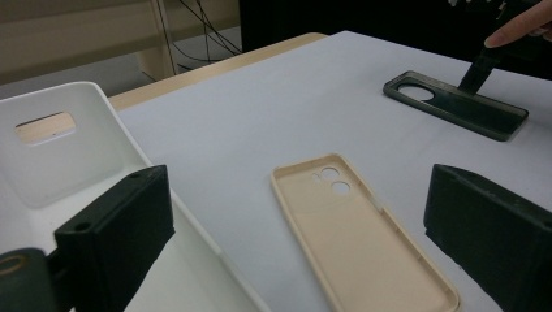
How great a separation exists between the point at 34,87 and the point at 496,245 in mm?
2619

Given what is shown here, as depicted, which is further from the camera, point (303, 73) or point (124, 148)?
point (303, 73)

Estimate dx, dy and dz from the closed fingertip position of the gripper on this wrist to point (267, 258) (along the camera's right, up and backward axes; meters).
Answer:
(-0.016, -0.071, -0.103)

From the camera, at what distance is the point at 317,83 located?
448 mm

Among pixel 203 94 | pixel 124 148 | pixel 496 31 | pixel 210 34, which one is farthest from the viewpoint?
pixel 210 34

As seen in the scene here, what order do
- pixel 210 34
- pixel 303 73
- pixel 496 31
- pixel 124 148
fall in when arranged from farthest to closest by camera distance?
pixel 210 34 → pixel 303 73 → pixel 496 31 → pixel 124 148

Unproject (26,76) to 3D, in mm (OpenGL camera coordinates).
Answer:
(-1159, 375, -1306)

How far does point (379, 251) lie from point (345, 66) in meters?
0.365

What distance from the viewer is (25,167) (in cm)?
23.8

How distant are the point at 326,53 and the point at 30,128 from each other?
1.624 feet

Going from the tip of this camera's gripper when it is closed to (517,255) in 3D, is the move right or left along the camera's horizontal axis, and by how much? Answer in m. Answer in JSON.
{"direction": "right", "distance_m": 0.045}

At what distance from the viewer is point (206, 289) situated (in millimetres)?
195

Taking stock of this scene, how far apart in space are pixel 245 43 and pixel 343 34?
1075 mm

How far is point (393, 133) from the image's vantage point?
34.3 cm

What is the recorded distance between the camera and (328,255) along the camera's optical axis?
217mm

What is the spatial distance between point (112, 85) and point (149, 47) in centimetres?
58.9

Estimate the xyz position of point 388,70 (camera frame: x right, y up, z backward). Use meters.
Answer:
(0.194, 0.147, -0.483)

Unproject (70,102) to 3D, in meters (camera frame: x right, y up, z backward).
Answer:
(-0.170, 0.045, -0.233)

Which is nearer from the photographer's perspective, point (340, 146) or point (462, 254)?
point (462, 254)

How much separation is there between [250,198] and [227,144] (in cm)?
8.8

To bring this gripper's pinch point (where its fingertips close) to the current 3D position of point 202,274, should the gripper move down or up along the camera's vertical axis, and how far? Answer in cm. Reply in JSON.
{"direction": "down", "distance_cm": 7.2}

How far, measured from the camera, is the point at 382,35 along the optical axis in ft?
3.754

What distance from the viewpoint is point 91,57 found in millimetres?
1439

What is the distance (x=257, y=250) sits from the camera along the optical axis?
221 millimetres

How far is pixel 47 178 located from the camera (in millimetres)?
253

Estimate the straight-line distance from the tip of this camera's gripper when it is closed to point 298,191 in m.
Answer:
0.158

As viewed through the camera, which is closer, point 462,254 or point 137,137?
point 462,254
